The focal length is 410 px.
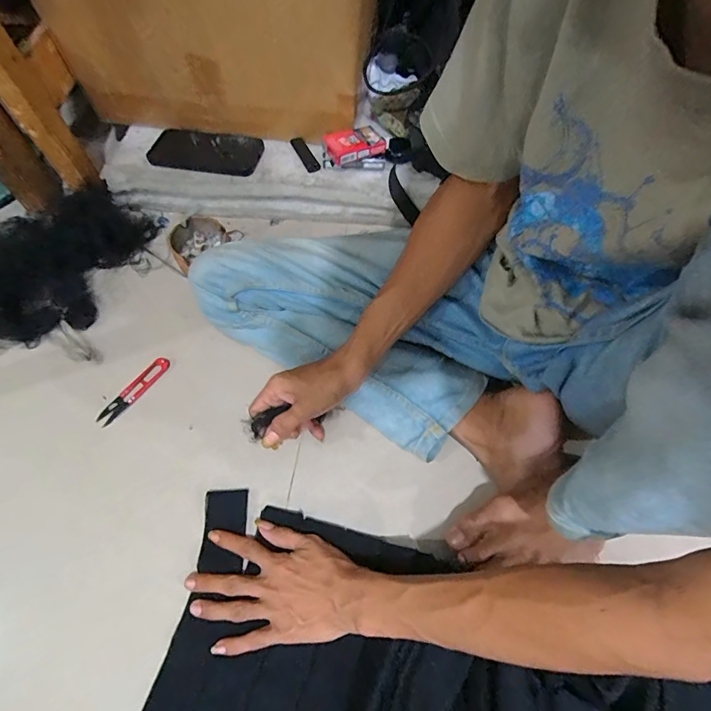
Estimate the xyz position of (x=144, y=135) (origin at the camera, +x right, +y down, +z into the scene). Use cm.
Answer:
(-34.5, -36.1, 66.5)

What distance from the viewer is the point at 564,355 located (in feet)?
1.238

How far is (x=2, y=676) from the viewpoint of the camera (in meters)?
0.386

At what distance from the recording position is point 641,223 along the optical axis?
25.1 centimetres

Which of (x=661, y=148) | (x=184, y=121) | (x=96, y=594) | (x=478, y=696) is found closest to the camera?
(x=661, y=148)

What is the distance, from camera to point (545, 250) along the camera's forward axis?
321mm

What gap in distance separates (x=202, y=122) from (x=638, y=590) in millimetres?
797

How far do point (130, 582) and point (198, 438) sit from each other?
16.1 centimetres

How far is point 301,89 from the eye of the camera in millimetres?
627

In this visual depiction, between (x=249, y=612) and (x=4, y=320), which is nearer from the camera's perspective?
(x=249, y=612)

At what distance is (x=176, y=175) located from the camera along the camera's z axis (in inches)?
24.73

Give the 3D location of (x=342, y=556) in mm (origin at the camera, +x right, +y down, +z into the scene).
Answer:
(-13, 210, 424)

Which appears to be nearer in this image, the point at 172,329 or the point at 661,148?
the point at 661,148

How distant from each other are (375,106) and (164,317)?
1.558 ft

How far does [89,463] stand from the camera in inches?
19.11

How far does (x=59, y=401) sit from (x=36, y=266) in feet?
0.820

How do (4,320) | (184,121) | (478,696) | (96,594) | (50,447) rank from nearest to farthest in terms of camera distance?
(478,696), (96,594), (50,447), (4,320), (184,121)

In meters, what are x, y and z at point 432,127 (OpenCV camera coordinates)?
(0.072, -0.212, 0.377)

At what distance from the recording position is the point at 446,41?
70.9 cm

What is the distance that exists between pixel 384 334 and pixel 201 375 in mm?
261

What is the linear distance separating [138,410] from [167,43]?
0.523 m

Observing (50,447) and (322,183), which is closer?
(50,447)

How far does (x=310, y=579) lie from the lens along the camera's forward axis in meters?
0.400
